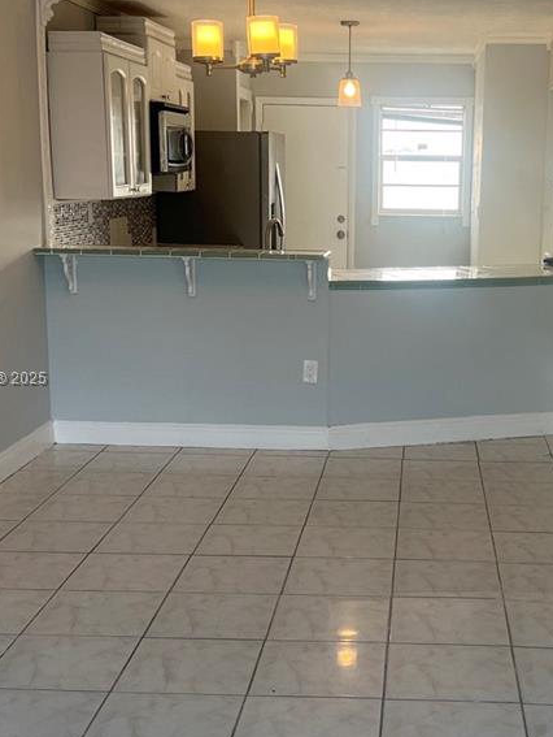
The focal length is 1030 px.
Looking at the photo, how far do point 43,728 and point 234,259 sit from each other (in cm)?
286

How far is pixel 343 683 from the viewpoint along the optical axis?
9.41 ft

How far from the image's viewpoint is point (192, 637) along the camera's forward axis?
10.4ft

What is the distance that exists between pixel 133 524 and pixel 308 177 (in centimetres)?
520

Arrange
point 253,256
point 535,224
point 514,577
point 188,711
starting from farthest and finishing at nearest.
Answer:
point 535,224, point 253,256, point 514,577, point 188,711

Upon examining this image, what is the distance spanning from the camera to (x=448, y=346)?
208 inches

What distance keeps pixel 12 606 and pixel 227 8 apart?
3.98m

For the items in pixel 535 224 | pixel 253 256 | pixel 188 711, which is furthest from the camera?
pixel 535 224

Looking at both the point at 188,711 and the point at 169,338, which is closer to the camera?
the point at 188,711

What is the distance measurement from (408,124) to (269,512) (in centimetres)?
522

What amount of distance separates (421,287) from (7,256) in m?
1.97

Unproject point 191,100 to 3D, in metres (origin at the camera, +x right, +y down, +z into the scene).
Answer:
(-0.54, -1.74, 6.87)

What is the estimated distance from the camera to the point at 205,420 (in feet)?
17.5

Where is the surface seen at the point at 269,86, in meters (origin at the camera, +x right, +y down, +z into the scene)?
(-0.05, -2.38, 8.84)

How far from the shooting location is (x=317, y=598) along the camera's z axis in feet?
11.3

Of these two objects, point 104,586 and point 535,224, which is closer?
point 104,586

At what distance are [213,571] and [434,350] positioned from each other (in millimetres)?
2041

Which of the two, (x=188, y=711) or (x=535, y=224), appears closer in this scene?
(x=188, y=711)

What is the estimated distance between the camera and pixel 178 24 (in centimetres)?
698

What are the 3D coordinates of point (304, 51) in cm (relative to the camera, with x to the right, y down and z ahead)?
(24, -258, 849)

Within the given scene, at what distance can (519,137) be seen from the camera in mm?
7009

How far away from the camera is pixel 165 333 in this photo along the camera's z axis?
5.29m

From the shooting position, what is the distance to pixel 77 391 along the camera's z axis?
5.41 metres
